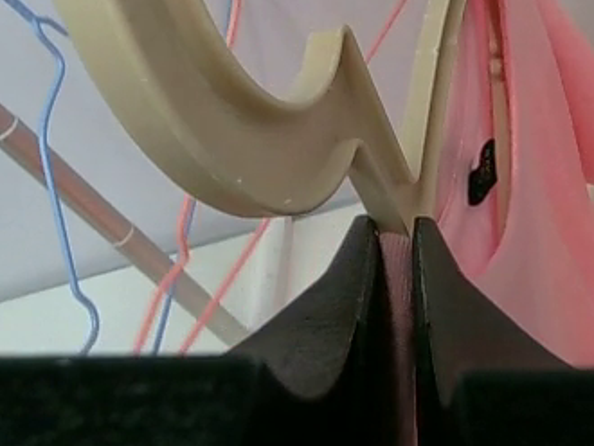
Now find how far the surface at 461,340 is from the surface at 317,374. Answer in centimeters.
2.0 cm
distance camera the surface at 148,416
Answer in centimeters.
3.5 cm
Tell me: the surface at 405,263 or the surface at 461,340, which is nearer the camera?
the surface at 461,340
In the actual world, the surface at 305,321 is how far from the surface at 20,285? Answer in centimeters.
96.3 cm
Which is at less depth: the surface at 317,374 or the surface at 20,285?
the surface at 317,374
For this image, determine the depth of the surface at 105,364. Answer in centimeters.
3.8 cm
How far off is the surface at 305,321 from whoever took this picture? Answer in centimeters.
9.3 cm
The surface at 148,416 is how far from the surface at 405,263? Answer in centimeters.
8.9 cm
